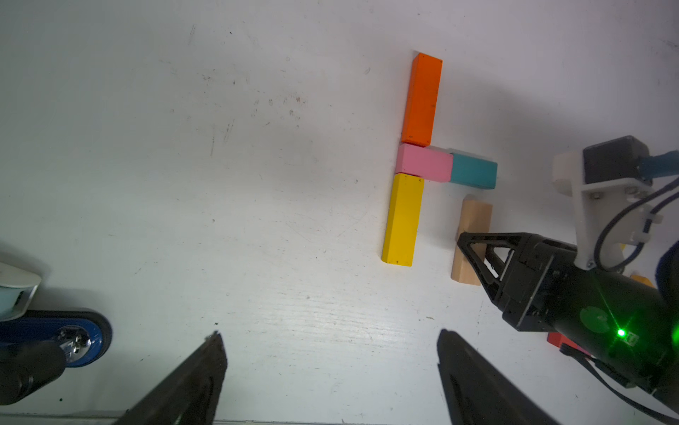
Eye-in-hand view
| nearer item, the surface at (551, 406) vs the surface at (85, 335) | the surface at (85, 335) |
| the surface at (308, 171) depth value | 24 cm |
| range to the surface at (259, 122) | 23 cm |
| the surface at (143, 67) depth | 21 cm |
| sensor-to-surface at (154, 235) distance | 21 cm |
